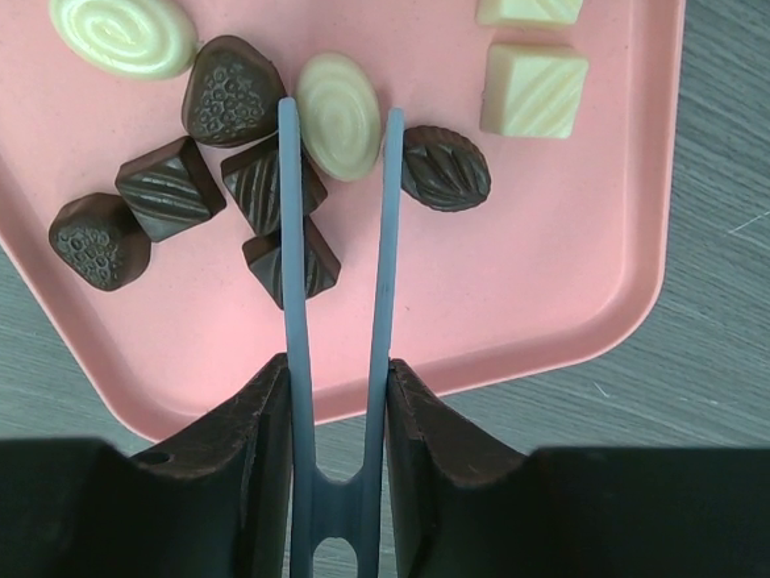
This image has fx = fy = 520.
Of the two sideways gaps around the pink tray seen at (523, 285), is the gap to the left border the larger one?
yes
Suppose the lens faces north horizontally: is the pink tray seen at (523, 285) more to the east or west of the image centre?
east
